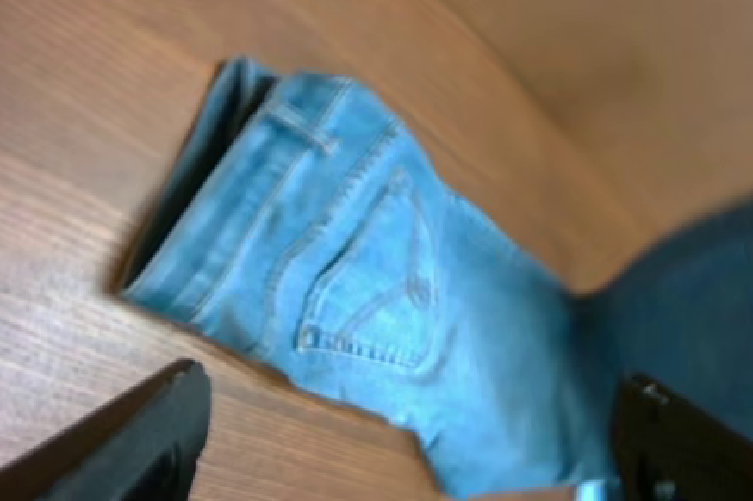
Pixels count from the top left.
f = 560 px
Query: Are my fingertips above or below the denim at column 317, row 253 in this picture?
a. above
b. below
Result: b.
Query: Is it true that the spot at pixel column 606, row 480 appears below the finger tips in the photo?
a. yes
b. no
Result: a.
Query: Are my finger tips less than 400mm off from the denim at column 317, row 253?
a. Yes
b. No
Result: a.
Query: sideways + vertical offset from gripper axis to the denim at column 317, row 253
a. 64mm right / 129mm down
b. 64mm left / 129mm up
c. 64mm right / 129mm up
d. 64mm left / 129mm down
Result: d.
